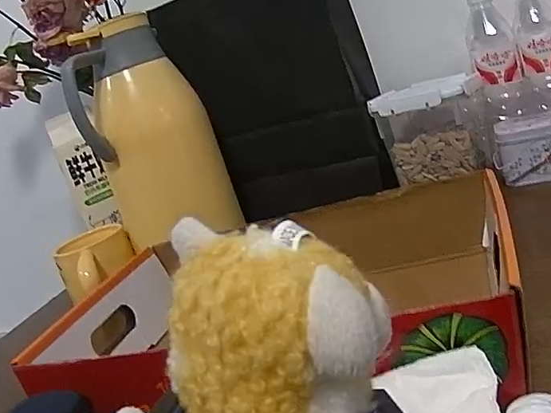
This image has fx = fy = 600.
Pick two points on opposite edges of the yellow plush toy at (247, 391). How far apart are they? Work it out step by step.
Physical span: about 4.1 cm
Edge pixels: (175, 393), (372, 389)
Span in pixels = sqrt((372 - 175)^2 + (393 - 389)^2) = 197 px
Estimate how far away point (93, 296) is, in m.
0.471
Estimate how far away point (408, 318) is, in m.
0.281
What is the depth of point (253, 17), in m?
0.680
